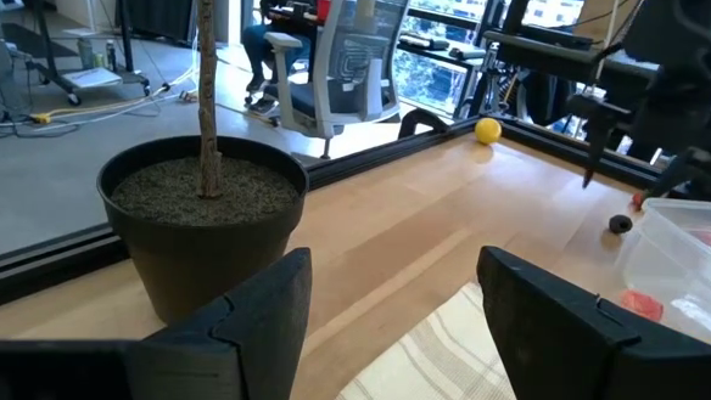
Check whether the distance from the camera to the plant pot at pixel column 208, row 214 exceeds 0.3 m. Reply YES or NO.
NO.
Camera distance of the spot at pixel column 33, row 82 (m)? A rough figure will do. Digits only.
2.87
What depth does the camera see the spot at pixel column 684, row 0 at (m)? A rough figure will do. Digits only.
0.33
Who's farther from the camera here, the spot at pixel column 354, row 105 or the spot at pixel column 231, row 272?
spot at pixel column 354, row 105
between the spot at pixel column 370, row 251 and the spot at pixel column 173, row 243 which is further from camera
spot at pixel column 370, row 251
